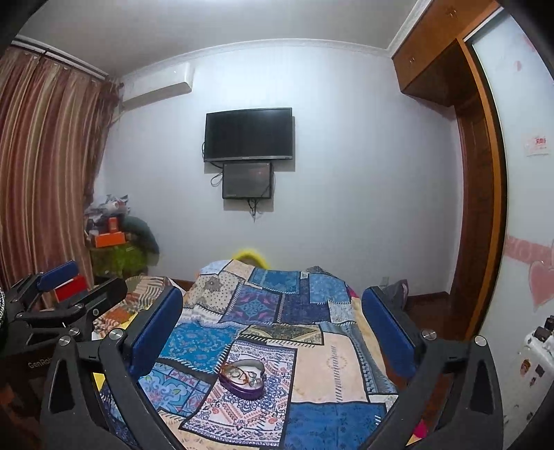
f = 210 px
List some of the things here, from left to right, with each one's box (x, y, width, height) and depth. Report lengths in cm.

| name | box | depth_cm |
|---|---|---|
| orange box | [95, 232, 31, 16] | 136.1 |
| white air conditioner | [123, 62, 71, 48] | 156.2 |
| patchwork bedspread | [139, 260, 258, 190] | 36.0 |
| black flat-screen television | [204, 108, 89, 54] | 157.4 |
| purple headband | [218, 359, 47, 41] | 34.4 |
| black flat-screen television | [222, 162, 50, 37] | 163.8 |
| yellow round object | [232, 249, 38, 21] | 179.6 |
| gray bag | [382, 279, 27, 31] | 145.6 |

